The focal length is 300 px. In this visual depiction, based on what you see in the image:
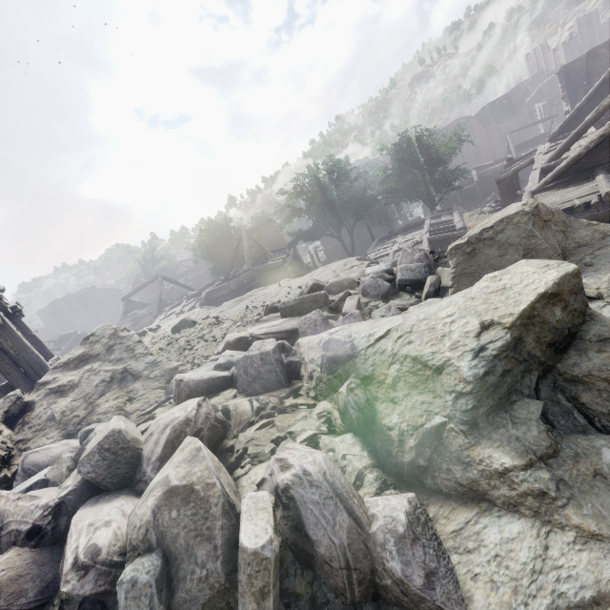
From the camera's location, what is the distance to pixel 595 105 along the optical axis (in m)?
19.9

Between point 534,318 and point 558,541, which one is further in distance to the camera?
point 534,318

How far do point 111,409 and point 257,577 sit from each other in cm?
345

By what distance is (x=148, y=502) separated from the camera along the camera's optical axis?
1.43m

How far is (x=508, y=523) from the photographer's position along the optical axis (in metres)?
1.30

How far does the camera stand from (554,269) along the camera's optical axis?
1.72 meters

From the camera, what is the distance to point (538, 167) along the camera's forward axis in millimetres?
15992

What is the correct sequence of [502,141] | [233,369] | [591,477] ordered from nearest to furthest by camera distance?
[591,477]
[233,369]
[502,141]

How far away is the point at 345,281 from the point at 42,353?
9487mm

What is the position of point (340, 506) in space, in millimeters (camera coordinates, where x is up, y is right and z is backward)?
(-922, 163, -1395)

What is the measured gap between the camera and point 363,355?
2.26m

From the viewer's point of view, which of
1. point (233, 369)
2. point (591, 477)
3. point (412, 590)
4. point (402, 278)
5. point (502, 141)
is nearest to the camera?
point (412, 590)

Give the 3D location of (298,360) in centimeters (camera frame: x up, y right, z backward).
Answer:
(-57, -6, -310)

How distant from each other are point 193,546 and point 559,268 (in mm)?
2311

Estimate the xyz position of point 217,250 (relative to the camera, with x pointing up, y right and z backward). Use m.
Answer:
(7.29, -11.61, -40.59)

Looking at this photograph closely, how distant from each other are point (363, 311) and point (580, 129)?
59.2 ft

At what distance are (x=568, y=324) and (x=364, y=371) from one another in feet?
3.98

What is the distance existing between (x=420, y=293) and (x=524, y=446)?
2.66m

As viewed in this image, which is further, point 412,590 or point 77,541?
point 77,541

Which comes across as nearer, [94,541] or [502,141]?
[94,541]

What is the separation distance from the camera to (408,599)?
1180mm

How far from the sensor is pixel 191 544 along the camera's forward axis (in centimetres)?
131

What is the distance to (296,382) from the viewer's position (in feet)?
9.50
